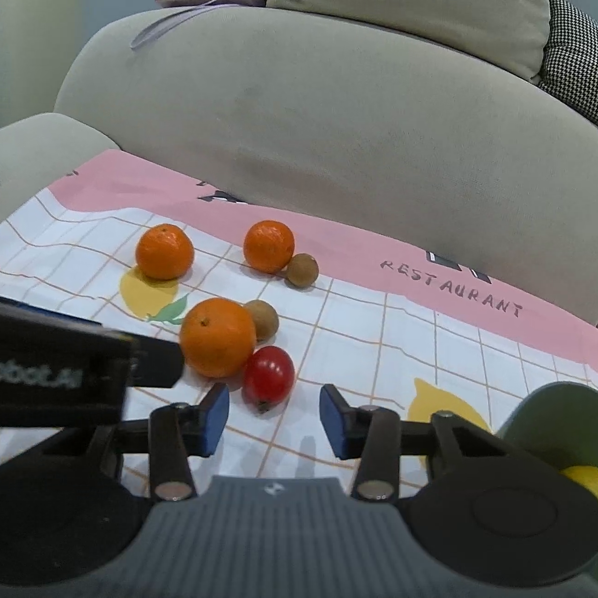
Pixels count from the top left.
What would you say the width of the red fruit is (cm)? -> 2.9 cm
Say the depth of the checked cloth. [cm] -> 24.2 cm
